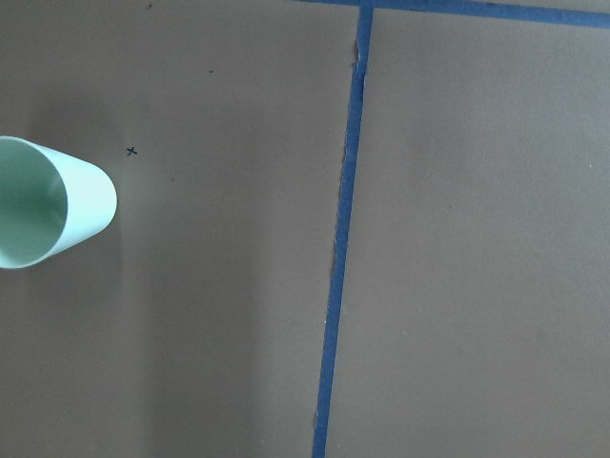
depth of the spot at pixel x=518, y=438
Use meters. 0.342
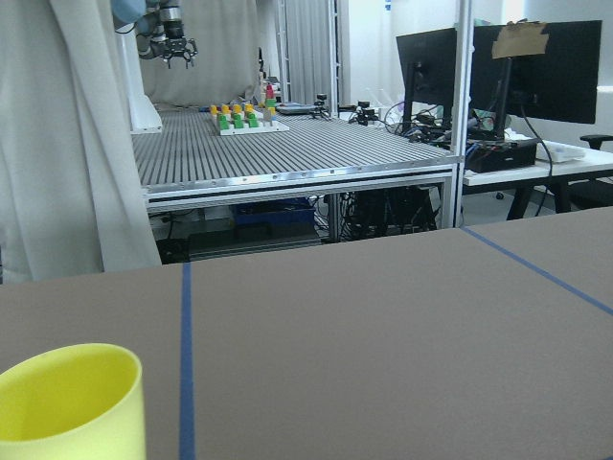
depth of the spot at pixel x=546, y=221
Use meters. 0.669
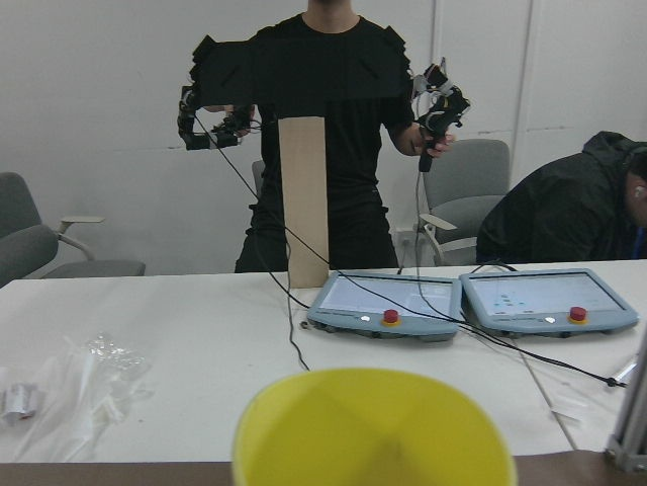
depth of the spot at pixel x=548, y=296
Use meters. 0.968
